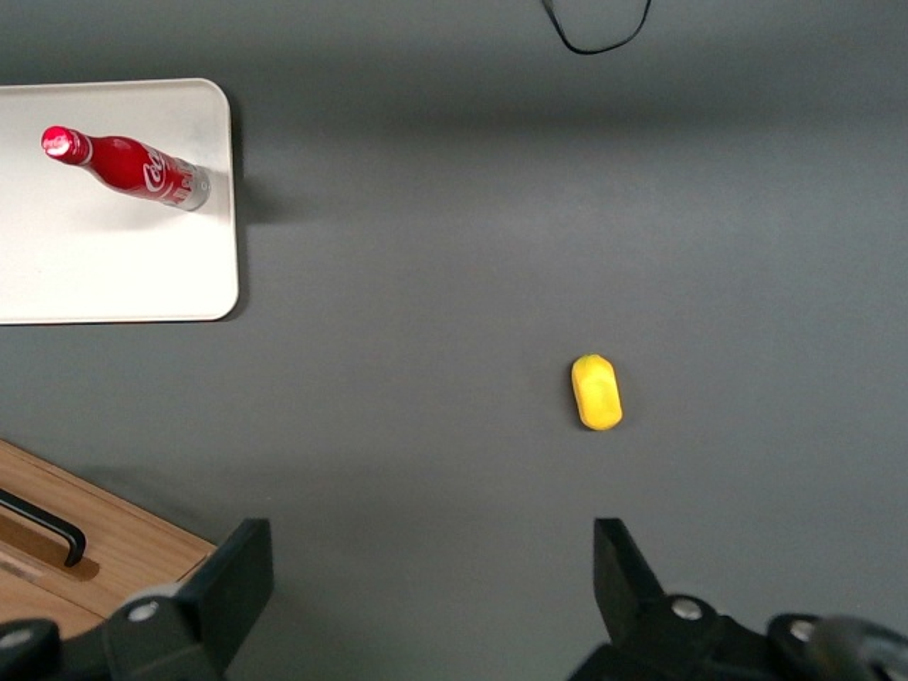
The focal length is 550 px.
The length of the coke bottle at (131, 165) is about 0.174 meters.
The span of the coke bottle at (131, 165) from edge to edge is 0.049 meters.
Between the tray at (85, 263) and the coke bottle at (131, 165), the lens is nearest to the coke bottle.
